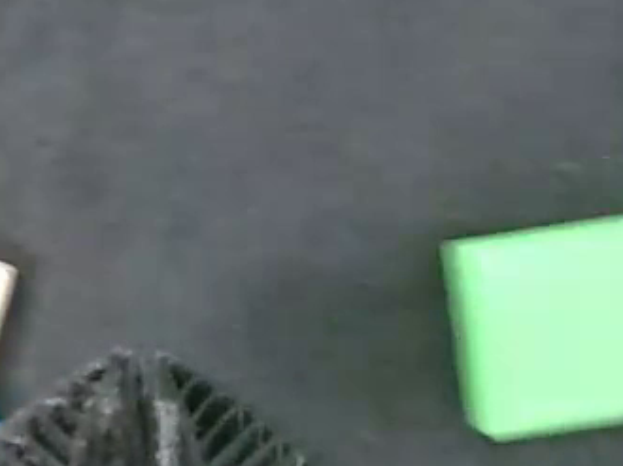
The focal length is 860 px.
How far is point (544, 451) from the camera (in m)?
0.16
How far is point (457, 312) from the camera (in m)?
0.16
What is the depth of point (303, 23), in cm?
15.3
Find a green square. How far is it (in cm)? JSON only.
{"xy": [563, 323], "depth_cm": 15.2}
